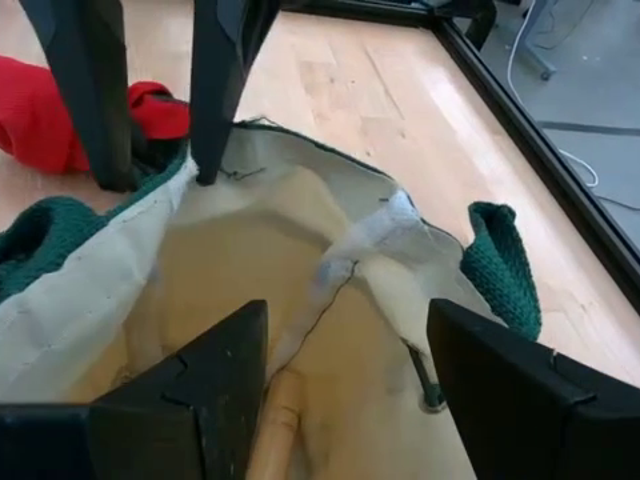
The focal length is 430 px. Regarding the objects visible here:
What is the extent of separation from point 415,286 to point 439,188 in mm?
251

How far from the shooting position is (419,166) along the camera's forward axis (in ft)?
1.241

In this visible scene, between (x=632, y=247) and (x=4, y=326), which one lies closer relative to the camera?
(x=4, y=326)

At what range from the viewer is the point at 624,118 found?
253.1 cm

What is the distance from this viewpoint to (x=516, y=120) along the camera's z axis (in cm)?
43.3

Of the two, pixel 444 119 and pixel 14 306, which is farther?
pixel 444 119

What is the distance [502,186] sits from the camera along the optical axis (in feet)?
1.266

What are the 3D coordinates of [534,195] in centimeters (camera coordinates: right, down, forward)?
(18.9, -4.0, 38.7)

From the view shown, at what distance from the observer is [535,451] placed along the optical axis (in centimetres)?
6.6

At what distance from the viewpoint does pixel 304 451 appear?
0.639 feet

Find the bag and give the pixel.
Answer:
(263,200)

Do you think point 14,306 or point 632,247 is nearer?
point 14,306

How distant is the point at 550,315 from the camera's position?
0.988 feet

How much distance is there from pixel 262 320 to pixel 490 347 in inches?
1.84

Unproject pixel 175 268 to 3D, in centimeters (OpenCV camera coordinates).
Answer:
(-5.5, 1.1, 16.3)

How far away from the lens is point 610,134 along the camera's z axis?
2.369 meters

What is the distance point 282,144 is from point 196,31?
0.042m

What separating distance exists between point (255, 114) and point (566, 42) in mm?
3511

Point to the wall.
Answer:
[346, 272]
